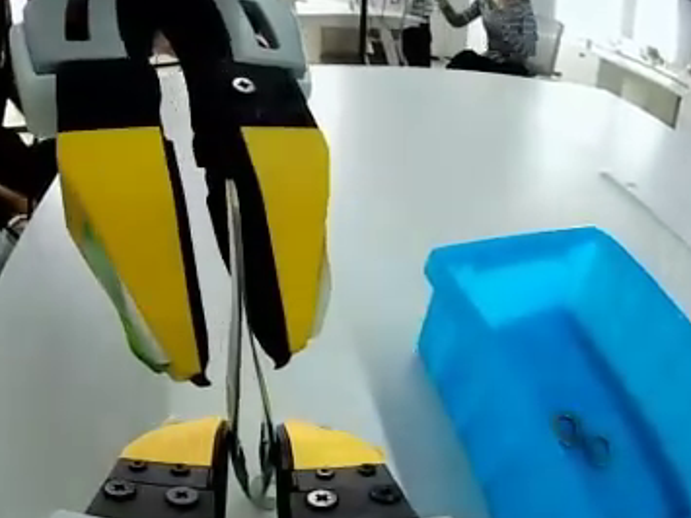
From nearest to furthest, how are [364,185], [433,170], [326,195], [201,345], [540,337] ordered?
[201,345]
[326,195]
[540,337]
[364,185]
[433,170]

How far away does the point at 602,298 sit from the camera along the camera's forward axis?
7.76 inches

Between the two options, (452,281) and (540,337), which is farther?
(540,337)

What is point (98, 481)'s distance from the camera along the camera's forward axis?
118 millimetres

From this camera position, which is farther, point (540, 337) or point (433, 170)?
point (433, 170)

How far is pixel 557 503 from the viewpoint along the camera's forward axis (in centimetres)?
9.4

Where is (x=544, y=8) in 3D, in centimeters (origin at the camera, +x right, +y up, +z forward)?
(222.4, 247.0, 333.9)

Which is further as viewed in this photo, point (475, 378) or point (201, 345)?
point (475, 378)

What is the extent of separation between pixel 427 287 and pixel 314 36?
112.27 inches

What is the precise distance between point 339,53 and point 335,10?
561 millimetres

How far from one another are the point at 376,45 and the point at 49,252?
2277mm

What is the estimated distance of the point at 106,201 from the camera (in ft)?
0.207

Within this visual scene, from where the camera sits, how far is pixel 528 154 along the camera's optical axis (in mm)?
418

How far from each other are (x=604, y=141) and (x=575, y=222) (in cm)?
31.7

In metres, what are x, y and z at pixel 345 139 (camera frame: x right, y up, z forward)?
(0.002, 0.118, 0.398)

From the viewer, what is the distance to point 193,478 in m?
0.074

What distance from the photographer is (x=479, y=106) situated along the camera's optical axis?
1.806 ft

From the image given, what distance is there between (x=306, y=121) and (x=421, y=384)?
0.131m

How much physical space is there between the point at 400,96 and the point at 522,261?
42.8 cm

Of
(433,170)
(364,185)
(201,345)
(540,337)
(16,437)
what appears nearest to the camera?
(201,345)

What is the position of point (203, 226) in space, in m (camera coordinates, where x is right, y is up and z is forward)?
(-0.093, 0.021, 0.259)

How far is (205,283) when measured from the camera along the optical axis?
0.711 feet

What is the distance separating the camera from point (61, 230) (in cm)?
23.9
